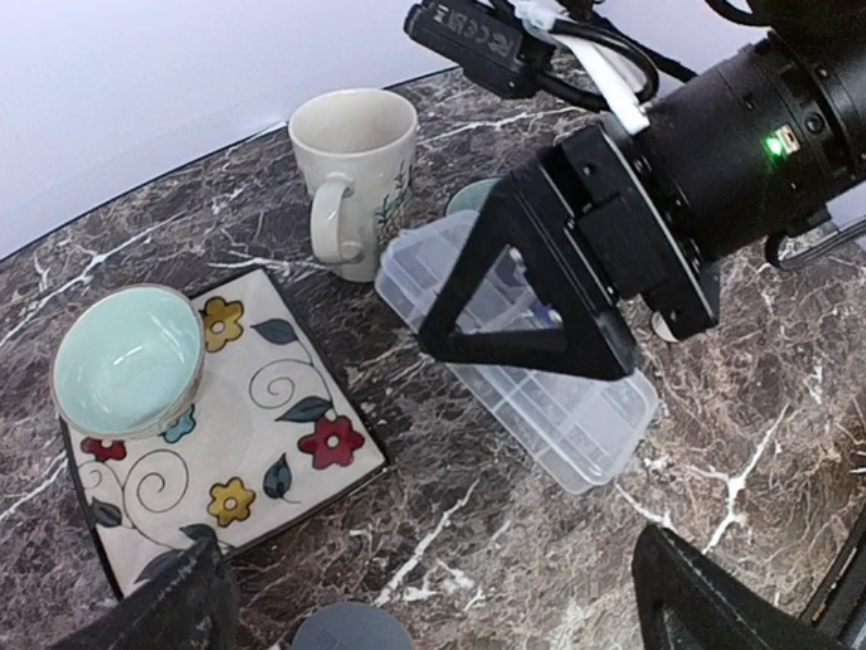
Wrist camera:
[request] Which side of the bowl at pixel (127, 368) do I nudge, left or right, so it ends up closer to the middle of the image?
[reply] left
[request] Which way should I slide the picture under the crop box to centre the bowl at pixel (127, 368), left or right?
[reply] right
